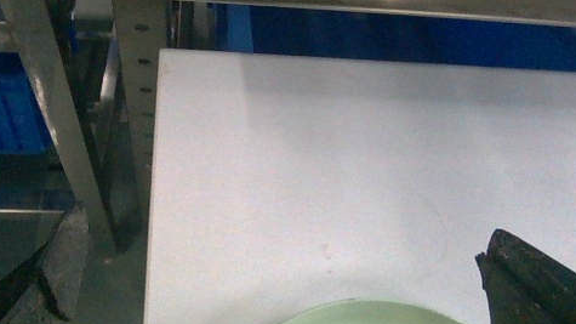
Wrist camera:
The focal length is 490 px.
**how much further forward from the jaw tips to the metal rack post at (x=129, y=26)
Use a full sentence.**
Looking down the gripper's axis, the fingertips are behind the metal rack post at (x=129, y=26) by 371 millimeters.

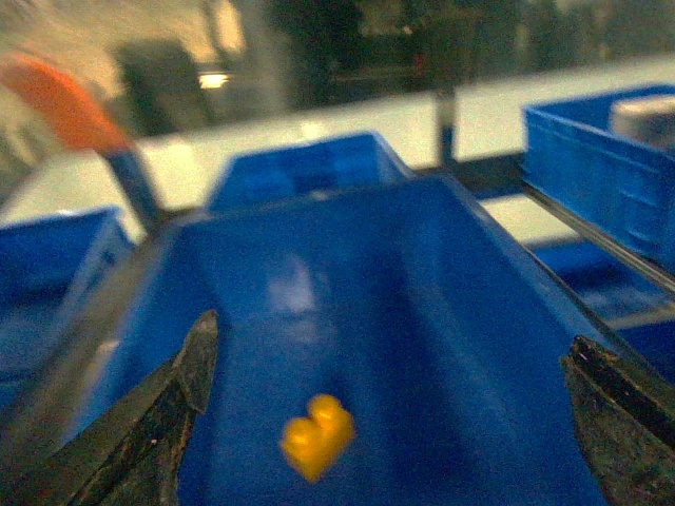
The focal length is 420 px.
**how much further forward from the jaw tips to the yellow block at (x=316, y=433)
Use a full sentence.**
Looking down the gripper's axis, the fingertips are behind the yellow block at (x=316, y=433) by 173 millimeters.

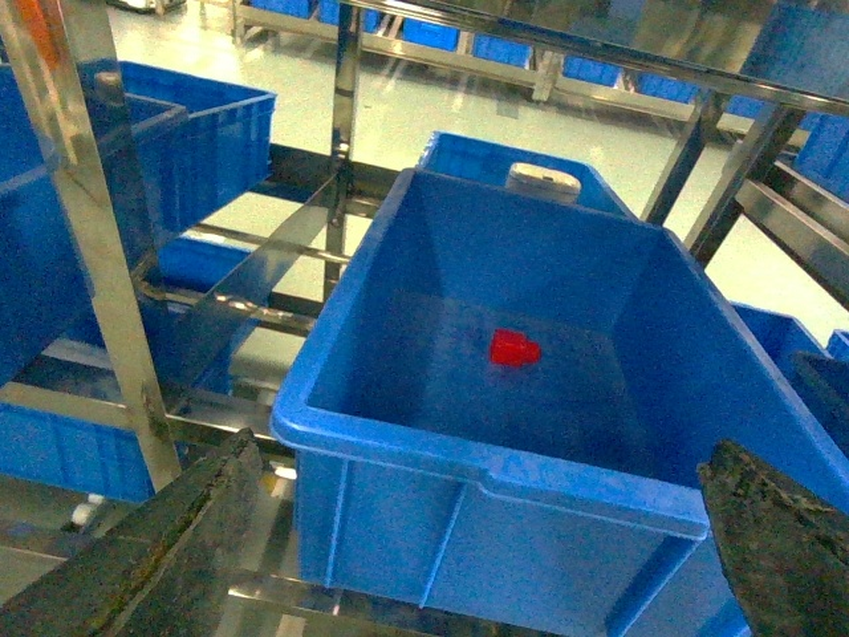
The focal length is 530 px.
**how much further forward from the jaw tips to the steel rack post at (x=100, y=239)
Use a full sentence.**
Looking down the gripper's axis, the fingertips are behind the steel rack post at (x=100, y=239) by 262 millimeters.

